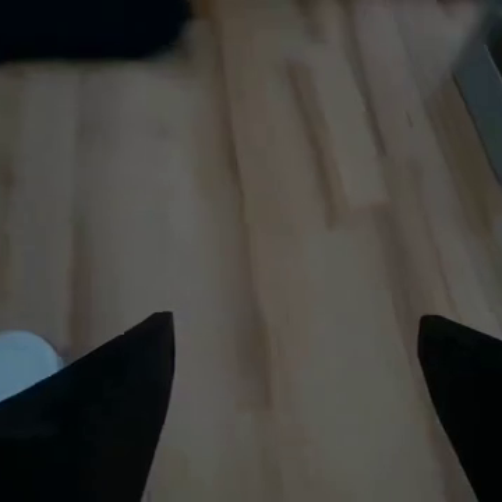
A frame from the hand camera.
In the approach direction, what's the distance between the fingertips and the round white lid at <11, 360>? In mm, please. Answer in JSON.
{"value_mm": 78}

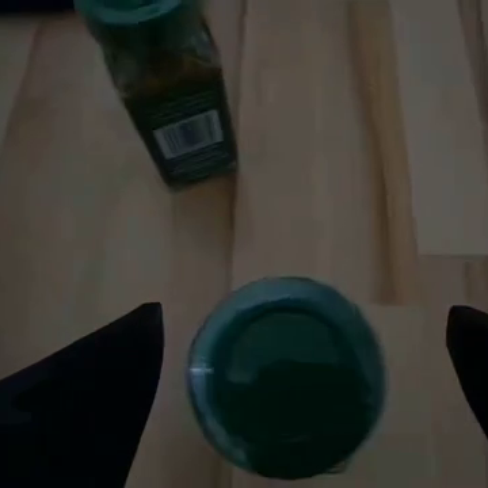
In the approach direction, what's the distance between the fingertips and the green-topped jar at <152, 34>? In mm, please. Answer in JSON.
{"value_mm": 70}

